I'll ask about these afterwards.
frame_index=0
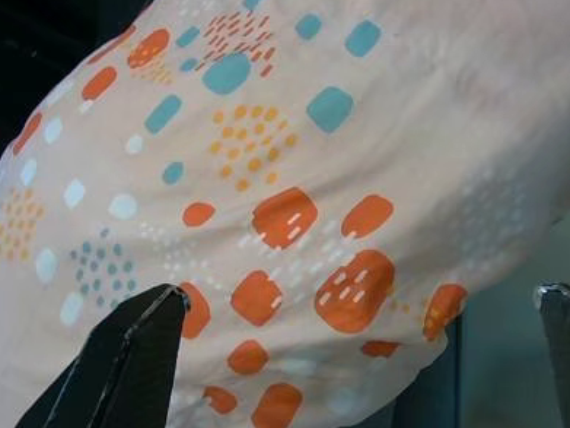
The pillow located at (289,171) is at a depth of 0.358 m.
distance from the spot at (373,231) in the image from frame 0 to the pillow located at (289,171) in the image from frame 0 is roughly 0.064 m
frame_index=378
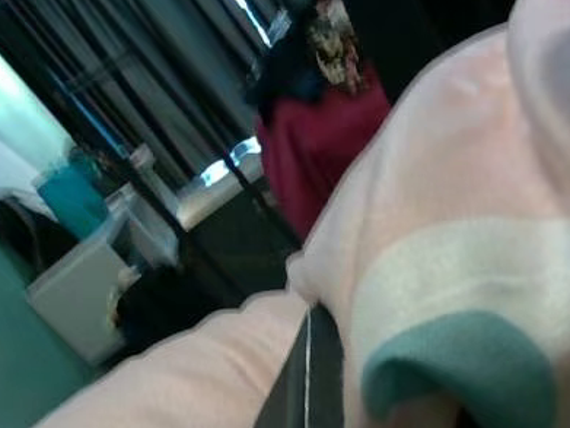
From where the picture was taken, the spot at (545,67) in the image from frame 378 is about 0.071 m away.
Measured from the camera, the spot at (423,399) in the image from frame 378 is 0.060 m away.
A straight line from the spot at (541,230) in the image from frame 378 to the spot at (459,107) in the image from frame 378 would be 0.024 m long.
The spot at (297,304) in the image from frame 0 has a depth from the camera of 0.338 m.
